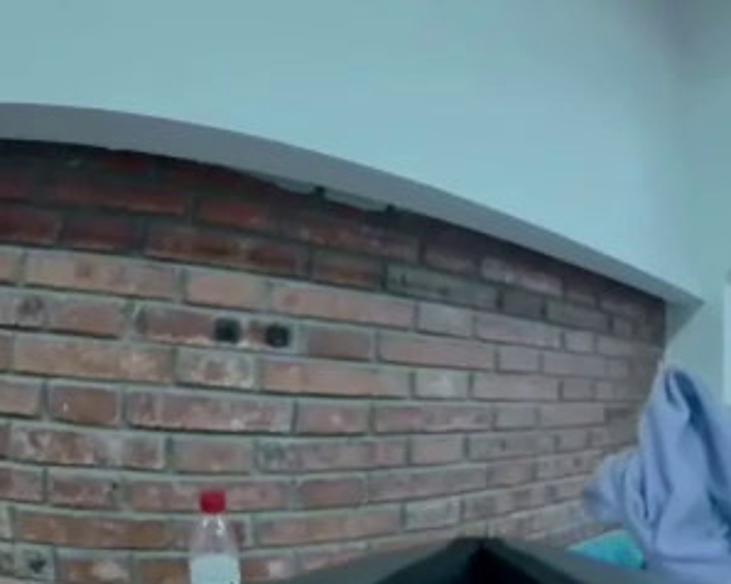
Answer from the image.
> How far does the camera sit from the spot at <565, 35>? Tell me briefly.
The camera is separated from the spot at <565, 35> by 71.5 cm.
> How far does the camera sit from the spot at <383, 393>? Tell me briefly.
The camera is separated from the spot at <383, 393> by 59.4 cm.
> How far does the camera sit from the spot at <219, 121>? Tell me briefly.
The camera is separated from the spot at <219, 121> by 45.3 cm.
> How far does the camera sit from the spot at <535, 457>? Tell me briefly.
The camera is separated from the spot at <535, 457> by 66.1 cm.
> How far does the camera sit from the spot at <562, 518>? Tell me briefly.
The camera is separated from the spot at <562, 518> by 65.5 cm.
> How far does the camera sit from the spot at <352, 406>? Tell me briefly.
The camera is separated from the spot at <352, 406> by 57.6 cm.
